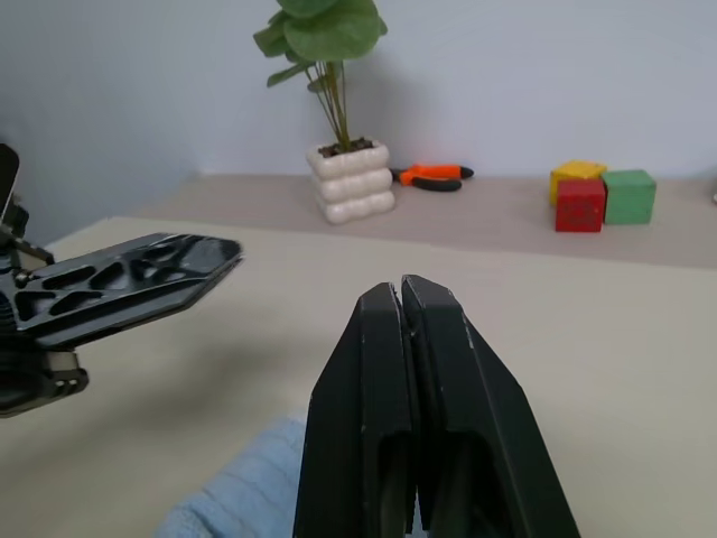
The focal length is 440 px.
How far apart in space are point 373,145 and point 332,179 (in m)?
0.066

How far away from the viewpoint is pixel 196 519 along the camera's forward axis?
203 mm

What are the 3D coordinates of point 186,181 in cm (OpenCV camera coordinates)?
(-31.3, -16.2, 81.6)

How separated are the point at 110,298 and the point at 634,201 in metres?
0.422

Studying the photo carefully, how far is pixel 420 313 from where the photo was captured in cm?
7.6

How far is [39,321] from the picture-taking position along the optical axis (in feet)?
0.457

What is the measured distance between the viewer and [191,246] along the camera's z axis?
0.156m

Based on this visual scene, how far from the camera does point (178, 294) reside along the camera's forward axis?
0.498 feet

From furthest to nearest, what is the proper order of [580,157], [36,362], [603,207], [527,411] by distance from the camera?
[580,157]
[603,207]
[36,362]
[527,411]

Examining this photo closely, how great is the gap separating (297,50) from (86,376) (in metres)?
0.379

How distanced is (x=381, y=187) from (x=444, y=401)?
0.476 metres

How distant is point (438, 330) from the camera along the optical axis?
2.81 inches

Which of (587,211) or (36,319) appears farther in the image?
(587,211)

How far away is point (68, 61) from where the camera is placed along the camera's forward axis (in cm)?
83.7

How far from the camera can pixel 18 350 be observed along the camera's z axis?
137 millimetres

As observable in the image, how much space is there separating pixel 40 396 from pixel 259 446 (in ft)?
0.407

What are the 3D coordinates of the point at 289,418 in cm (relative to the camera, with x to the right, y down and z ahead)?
(-3.9, 8.9, 26.3)

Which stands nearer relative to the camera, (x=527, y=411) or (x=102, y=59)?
(x=527, y=411)

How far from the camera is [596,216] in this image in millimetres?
399

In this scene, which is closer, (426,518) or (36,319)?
(426,518)

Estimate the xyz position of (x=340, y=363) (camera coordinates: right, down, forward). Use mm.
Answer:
(-3, 15, 72)

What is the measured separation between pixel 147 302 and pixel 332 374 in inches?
4.11

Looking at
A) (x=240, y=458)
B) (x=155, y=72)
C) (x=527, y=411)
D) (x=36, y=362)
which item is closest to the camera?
(x=527, y=411)
